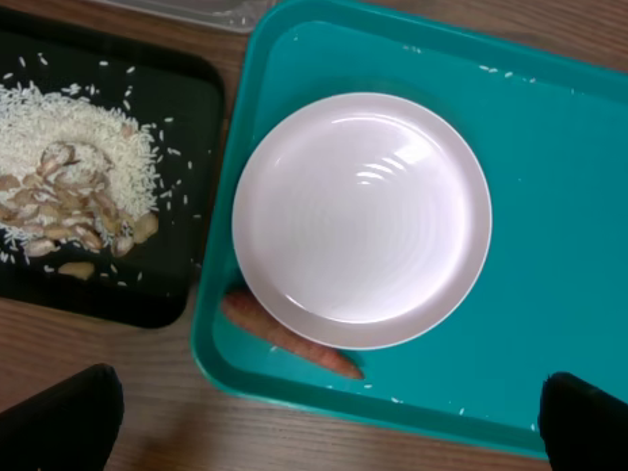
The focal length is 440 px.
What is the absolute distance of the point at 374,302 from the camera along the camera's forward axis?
0.342m

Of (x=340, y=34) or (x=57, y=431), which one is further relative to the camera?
(x=340, y=34)

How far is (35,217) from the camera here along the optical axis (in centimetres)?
33.2

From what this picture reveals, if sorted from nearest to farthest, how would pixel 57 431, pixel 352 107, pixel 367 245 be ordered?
pixel 57 431 < pixel 352 107 < pixel 367 245

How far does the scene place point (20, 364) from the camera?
36.0 cm

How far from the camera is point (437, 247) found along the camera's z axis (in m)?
0.332

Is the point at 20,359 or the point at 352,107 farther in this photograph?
the point at 20,359

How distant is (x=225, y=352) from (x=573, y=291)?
284 millimetres

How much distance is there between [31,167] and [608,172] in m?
0.430

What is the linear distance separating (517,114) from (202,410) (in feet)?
1.123

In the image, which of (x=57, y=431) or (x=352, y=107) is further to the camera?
(x=352, y=107)

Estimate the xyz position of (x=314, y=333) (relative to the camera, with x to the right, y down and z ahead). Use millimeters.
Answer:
(1, 74, 332)

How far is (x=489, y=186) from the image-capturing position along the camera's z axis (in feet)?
1.083

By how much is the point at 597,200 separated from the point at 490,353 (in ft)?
0.483

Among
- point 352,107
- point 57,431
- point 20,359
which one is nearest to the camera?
point 57,431

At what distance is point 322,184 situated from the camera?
12.83 inches

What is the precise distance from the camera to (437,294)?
333 millimetres

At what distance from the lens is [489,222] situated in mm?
314

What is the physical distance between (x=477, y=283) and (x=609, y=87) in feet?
0.571

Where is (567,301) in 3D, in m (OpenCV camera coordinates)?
(0.205, 0.053, 0.345)

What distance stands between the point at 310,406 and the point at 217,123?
23.1 centimetres

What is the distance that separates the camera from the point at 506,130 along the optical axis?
0.323 metres

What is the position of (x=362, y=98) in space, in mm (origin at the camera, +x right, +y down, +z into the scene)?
(33, -94, 301)
